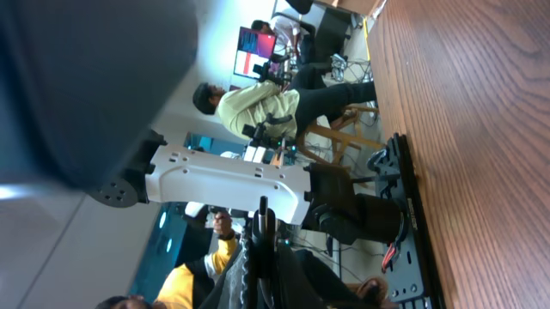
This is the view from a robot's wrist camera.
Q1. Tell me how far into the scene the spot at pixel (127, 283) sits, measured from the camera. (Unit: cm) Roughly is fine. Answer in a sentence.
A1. Along the camera's viewing axis, the spot at pixel (127, 283) is 338cm out.

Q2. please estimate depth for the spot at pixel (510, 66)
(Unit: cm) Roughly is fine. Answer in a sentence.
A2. In camera coordinates, the spot at pixel (510, 66) has a depth of 30cm.

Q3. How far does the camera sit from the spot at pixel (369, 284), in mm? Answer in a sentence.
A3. From where the picture was taken, the spot at pixel (369, 284) is about 1301mm away.

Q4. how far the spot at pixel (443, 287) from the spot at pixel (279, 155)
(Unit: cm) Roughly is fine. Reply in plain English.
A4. Straight-line distance, the spot at pixel (443, 287) to the spot at pixel (279, 155): 139cm.

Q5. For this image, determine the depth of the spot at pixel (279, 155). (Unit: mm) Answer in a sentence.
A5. Relative to the camera, the spot at pixel (279, 155) sits at a depth of 1693mm.

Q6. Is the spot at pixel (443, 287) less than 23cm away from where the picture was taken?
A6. No.

